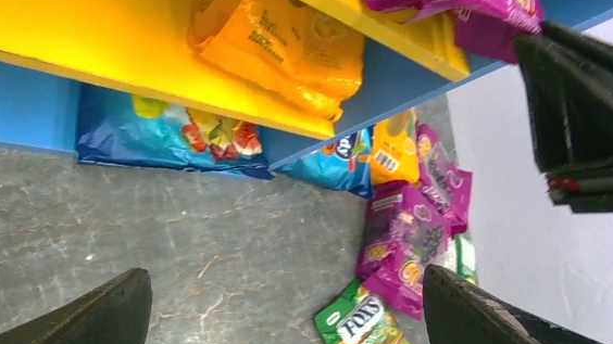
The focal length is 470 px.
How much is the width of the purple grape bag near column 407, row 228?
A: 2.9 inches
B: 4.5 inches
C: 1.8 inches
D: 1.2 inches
B
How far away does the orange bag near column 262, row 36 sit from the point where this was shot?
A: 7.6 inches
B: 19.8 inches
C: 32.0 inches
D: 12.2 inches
D
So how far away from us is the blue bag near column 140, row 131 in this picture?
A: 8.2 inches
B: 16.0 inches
B
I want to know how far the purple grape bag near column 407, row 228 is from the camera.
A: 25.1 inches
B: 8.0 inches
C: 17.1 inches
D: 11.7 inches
A
